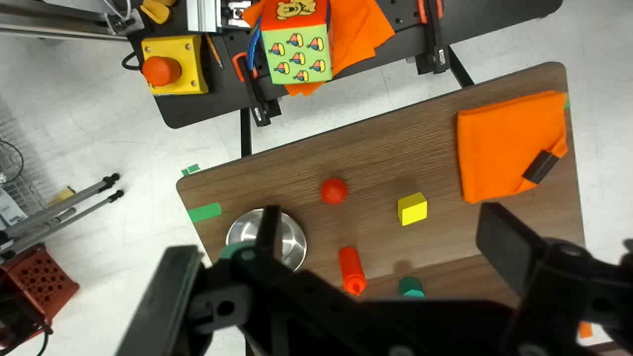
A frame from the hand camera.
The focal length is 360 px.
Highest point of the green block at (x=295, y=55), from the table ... 12.2 cm.
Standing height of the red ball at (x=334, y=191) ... 3.4 cm.
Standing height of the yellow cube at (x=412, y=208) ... 4.7 cm.
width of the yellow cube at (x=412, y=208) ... 4.7 cm.
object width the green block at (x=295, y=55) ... 7.7 cm.
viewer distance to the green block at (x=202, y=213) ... 63.5 cm.
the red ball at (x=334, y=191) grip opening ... 4.3 cm.
